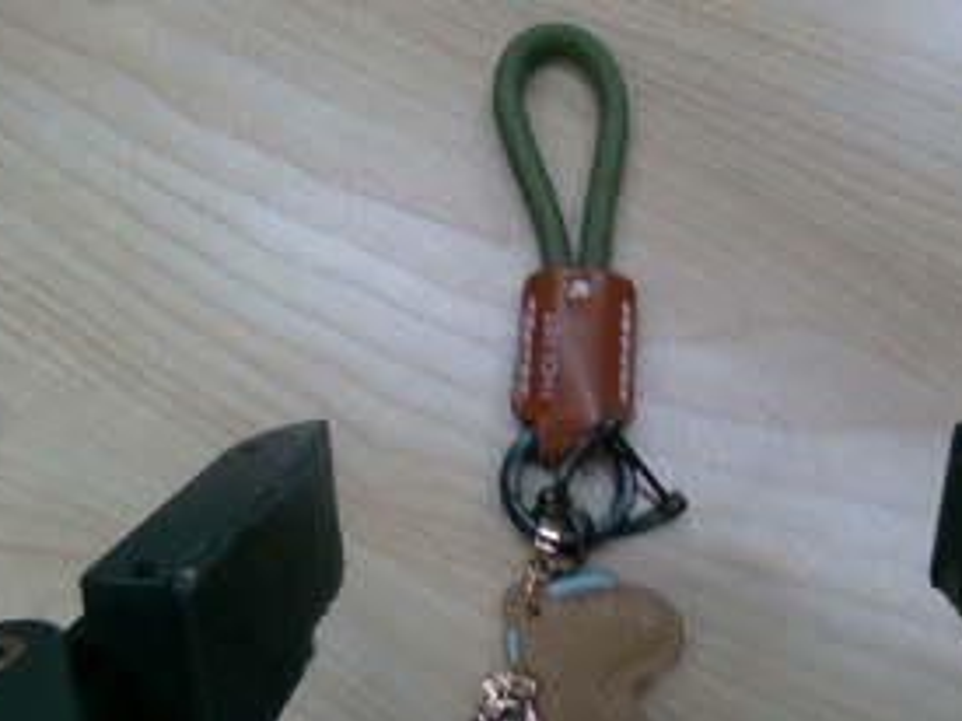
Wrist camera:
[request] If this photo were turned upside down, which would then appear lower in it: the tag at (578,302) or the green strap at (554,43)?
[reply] The green strap.
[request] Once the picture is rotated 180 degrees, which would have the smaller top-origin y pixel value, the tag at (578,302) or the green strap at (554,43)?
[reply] The tag.
